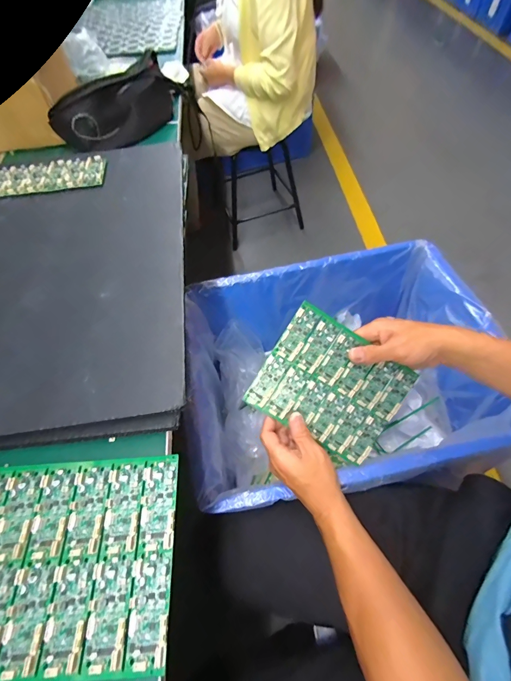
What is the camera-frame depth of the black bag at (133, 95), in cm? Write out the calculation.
Edges: (52, 129), (190, 81)
Real span across the line of sight ≈ 29.3 cm
Span in the image = √((190 − 52)² + (129 − 81)²) = 146 px
Focal length ≈ 310 px
Distance from the camera = focal length × real span ÷ span in the image = 310 × 29.3 ÷ 146 = 62.2 cm
